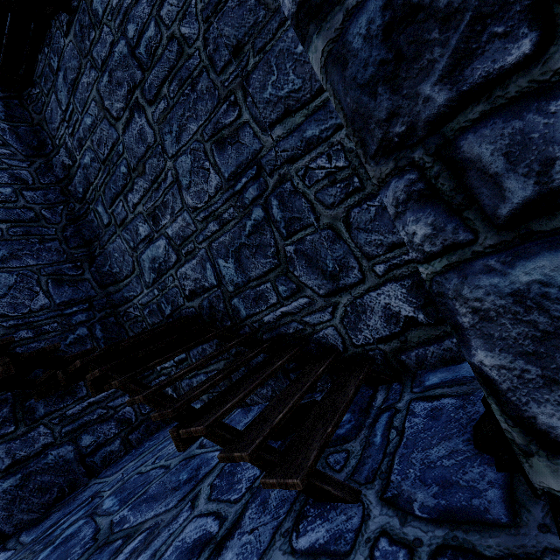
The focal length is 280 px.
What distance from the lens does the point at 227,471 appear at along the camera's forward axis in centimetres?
271

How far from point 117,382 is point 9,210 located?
4790mm

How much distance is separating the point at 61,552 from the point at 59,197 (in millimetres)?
5877

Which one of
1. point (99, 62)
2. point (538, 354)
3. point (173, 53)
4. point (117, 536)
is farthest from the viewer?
point (99, 62)

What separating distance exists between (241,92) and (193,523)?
13.9 ft

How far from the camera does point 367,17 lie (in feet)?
3.59

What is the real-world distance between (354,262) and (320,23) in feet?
6.80

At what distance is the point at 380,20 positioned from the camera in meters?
1.07

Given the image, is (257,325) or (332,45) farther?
(257,325)

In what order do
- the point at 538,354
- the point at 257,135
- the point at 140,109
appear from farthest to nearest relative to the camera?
the point at 140,109
the point at 257,135
the point at 538,354

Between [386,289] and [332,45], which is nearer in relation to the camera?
[332,45]

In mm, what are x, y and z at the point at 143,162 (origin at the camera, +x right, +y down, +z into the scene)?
(-2164, -1872, 4453)

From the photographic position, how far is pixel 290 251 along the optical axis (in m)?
3.35

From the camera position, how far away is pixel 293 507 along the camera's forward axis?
72.3 inches

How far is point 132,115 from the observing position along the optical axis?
4371 millimetres

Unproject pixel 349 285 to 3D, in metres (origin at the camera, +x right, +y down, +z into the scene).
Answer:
(0.76, 0.06, 3.04)

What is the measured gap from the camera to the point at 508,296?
103 cm

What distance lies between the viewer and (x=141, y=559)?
2.05 metres

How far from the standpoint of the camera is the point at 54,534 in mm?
3168

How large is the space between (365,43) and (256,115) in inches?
94.2

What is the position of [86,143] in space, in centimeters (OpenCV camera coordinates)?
(-361, -255, 522)

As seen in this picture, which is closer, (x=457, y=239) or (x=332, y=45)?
(x=457, y=239)

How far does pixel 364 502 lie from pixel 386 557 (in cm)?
34
